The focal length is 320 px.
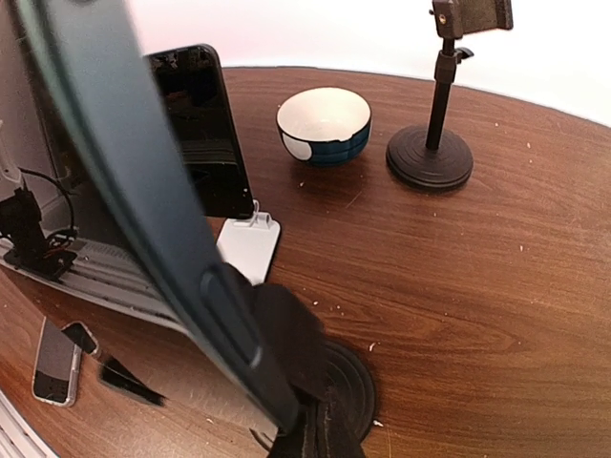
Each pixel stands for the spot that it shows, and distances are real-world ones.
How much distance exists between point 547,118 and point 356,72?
1.137 ft

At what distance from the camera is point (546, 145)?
1.265 ft

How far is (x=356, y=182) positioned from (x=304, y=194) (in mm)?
64

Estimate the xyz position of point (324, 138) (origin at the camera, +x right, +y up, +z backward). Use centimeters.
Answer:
(1.8, 11.4, -40.9)

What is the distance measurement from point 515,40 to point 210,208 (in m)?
0.533

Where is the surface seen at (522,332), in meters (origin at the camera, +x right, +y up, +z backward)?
(0.202, -0.101, -0.251)

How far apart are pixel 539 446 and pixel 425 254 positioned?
22.4 centimetres

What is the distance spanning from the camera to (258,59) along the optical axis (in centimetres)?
60.4

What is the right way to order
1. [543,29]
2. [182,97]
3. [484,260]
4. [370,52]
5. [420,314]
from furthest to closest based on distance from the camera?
1. [370,52]
2. [543,29]
3. [484,260]
4. [420,314]
5. [182,97]

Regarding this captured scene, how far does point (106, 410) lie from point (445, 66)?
485 mm

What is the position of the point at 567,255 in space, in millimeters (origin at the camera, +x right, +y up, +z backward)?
(292, -32, -286)

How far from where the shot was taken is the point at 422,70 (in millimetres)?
514

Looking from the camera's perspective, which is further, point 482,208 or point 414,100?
point 414,100

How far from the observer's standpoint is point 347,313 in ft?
0.952

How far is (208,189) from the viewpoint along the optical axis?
0.254 m

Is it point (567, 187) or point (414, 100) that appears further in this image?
point (414, 100)

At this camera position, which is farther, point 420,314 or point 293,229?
point 293,229

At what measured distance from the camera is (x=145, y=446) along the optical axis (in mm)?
229

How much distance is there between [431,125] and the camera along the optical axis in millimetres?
341

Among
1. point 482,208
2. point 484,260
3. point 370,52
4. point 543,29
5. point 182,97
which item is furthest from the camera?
point 370,52

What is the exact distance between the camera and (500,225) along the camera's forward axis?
32.0cm

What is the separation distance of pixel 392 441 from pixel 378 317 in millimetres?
113

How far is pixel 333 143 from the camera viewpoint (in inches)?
13.26
